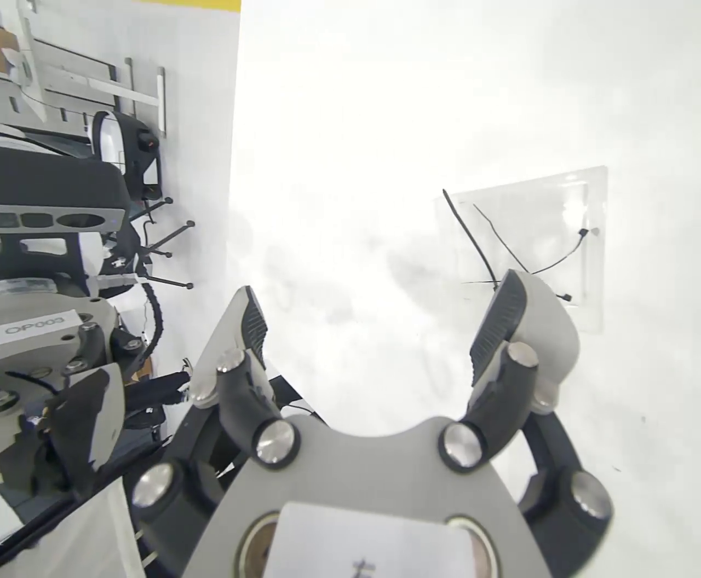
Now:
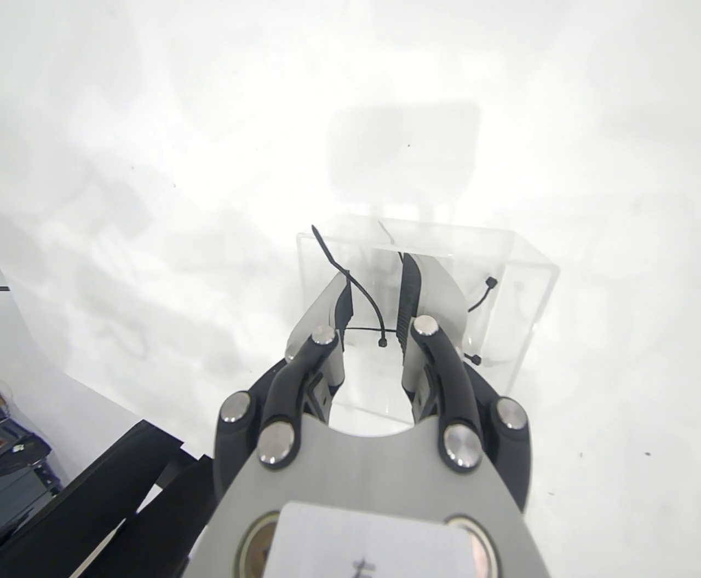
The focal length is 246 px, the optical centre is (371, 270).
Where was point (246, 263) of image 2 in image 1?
[373, 240]
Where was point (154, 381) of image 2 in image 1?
[289, 329]
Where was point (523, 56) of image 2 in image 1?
[566, 109]
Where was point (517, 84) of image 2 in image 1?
[562, 124]
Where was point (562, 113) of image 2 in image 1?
[594, 138]
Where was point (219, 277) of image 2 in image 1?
[353, 250]
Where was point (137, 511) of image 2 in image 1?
[226, 466]
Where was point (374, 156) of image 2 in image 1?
[467, 170]
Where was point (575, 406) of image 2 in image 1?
[630, 366]
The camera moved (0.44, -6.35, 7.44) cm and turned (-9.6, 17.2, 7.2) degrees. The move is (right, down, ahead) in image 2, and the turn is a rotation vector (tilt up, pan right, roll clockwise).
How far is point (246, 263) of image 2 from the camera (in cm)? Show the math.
Same point in image 1: (373, 240)
Lens distortion: small
Without the rotation = (373, 240) rotated by (9.6, -17.2, -7.2) degrees = (289, 199)
Disparity in y = 199 − 263 = -64 px
Pixels from centre = 199 − 270 = -71 px
Depth = (focal length × move down − pixels from centre × move ahead) / disparity = (246 × (-6.35) − (-71) × 7.44) / (-64) = (-1562.1 − (-528.24)) / (-64) = -1033.86 / (-64) = 16.2 cm
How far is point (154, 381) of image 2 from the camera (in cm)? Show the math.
Same point in image 1: (289, 329)
Lens distortion: small
Without the rotation = (289, 329) rotated by (9.6, -17.2, -7.2) degrees = (206, 308)
Disparity in y = 308 − 381 = -73 px
Pixels from centre = 308 − 270 = 38 px
Depth = (focal length × move down − pixels from centre × move ahead) / disparity = (246 × (-6.35) − 38 × 7.44) / (-73) = (-1562.1 − 282.72) / (-73) = -1844.82 / (-73) = 25.3 cm
